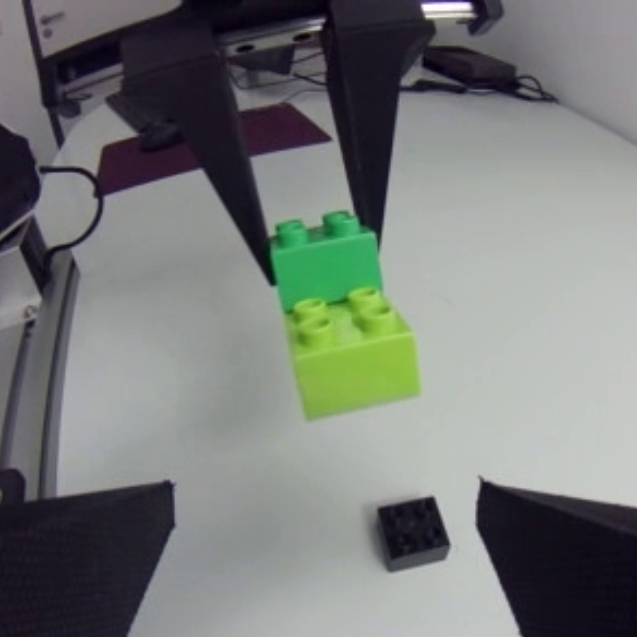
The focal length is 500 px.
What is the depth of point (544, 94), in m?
0.852
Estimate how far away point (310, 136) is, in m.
0.689
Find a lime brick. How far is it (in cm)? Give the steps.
Pixel: (347, 337)
Endpoints: (292, 362), (414, 337)
Apparent size = √((414 - 292)² + (362 - 337)²) = 125 px
Real size ≈ 3.2 cm
Depth = focal length · real size / apparent size = 500 · 3.2 / 125 = 12.8 cm
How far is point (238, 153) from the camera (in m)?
0.138
